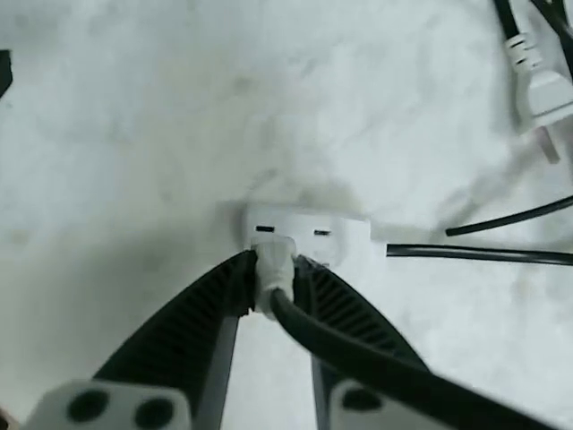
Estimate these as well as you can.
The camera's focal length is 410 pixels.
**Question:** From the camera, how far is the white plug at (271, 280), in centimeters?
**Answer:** 12.1

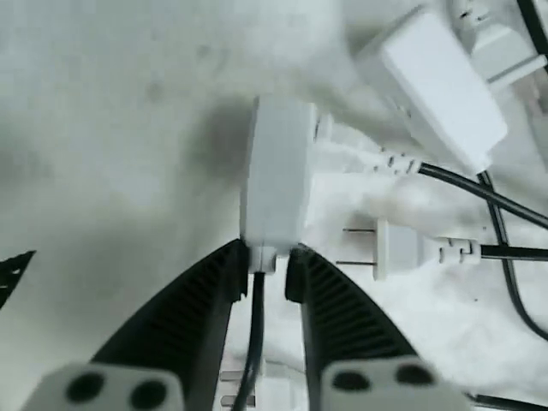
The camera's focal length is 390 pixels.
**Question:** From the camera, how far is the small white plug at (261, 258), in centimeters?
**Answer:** 13.1

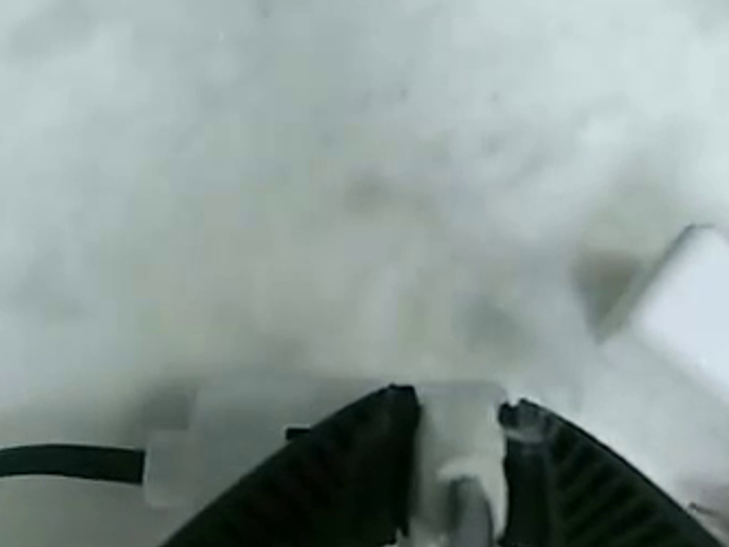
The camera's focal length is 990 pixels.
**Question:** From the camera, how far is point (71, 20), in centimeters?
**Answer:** 19.2

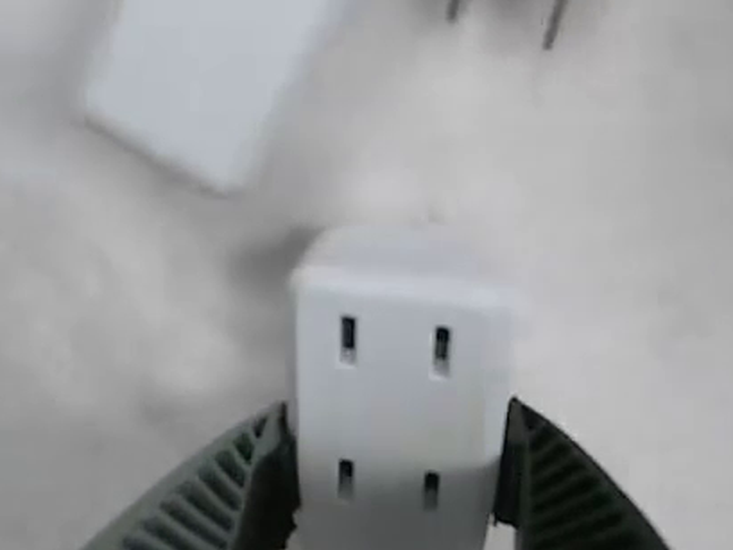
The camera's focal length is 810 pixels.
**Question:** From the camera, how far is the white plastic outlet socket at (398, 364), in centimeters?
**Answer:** 10.1

